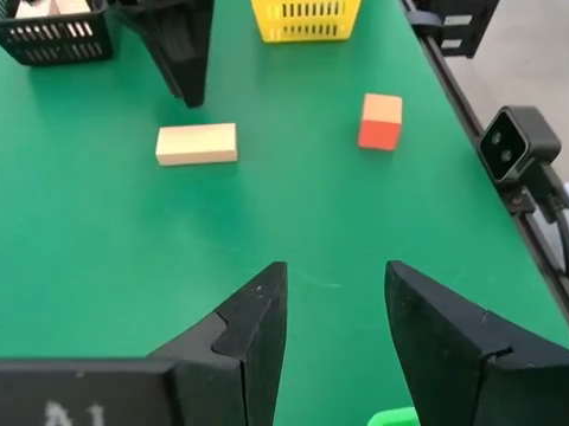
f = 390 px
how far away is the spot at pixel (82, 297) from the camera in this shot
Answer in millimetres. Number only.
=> 244
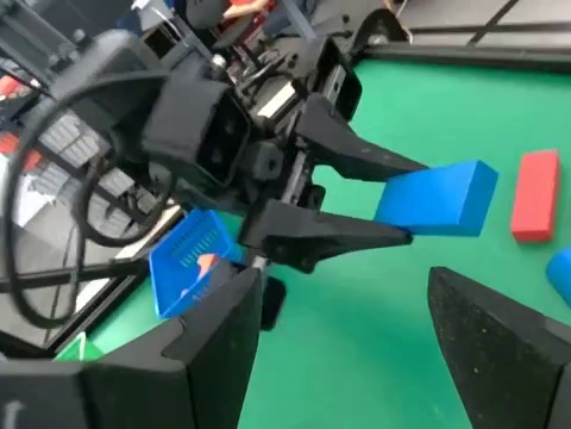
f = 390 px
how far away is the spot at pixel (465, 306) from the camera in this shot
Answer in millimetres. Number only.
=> 82
